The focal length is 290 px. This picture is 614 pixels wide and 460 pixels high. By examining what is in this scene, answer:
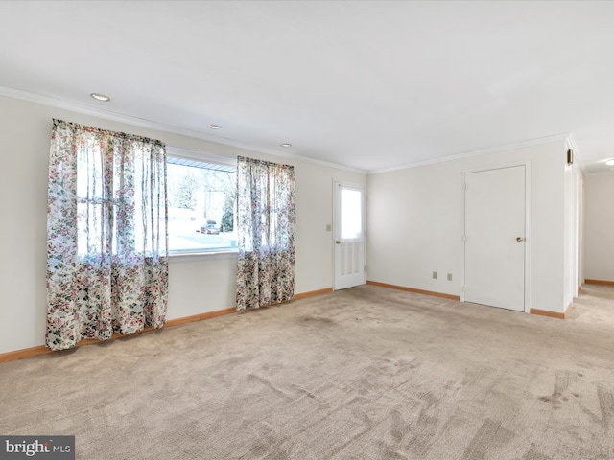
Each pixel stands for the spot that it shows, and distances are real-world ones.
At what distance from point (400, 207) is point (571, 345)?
10.6 feet

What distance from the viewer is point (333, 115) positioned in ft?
10.4

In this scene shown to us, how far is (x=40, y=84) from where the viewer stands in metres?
2.55

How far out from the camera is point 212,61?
2.17m

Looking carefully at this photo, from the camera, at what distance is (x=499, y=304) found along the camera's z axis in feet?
14.3

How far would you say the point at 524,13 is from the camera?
1655mm

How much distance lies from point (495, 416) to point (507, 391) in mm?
390

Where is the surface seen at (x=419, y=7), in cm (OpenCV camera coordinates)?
(63, -124, 161)

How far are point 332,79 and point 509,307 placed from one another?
13.5 feet

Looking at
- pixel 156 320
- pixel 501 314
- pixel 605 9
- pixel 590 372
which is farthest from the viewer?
pixel 501 314

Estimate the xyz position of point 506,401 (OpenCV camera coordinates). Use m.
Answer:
(1.39, 1.19, 2.02)

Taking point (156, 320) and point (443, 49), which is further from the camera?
point (156, 320)

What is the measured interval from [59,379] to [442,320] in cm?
403

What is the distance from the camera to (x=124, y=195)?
3207 millimetres

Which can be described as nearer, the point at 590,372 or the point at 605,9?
the point at 605,9

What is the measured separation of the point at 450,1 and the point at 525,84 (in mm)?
1401

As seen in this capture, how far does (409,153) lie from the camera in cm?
476

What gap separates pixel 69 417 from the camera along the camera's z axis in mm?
1854

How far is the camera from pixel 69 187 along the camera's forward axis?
2.88 m

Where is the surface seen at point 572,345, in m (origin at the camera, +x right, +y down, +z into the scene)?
(2.72, 1.19, 2.97)

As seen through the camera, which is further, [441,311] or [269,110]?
[441,311]

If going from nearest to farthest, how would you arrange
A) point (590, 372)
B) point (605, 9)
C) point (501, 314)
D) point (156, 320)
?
1. point (605, 9)
2. point (590, 372)
3. point (156, 320)
4. point (501, 314)

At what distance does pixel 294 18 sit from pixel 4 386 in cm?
335
